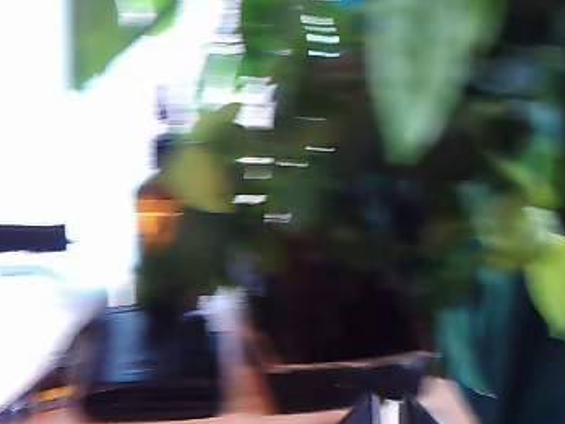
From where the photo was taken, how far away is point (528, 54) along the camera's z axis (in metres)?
0.432

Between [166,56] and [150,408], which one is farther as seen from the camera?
[166,56]

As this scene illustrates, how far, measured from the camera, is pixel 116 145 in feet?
1.951

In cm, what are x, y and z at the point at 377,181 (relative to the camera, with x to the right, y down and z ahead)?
(5.9, -1.9, 45.8)

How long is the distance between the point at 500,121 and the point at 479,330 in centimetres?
23.5

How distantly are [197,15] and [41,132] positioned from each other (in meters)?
0.144

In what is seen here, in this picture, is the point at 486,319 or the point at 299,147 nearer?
the point at 299,147

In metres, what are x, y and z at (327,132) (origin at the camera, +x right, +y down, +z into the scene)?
(0.026, -0.046, 0.431)

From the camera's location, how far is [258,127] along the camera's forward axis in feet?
1.454

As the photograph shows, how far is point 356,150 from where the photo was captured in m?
0.429

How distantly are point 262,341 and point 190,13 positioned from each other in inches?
9.15

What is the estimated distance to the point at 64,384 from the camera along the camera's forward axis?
0.528m

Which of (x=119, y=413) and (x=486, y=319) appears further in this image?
(x=486, y=319)

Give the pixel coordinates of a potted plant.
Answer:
(383, 114)

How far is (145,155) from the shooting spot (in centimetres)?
57.5

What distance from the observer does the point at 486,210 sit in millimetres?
438

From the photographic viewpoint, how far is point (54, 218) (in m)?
0.473

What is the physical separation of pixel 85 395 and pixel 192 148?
0.174 metres
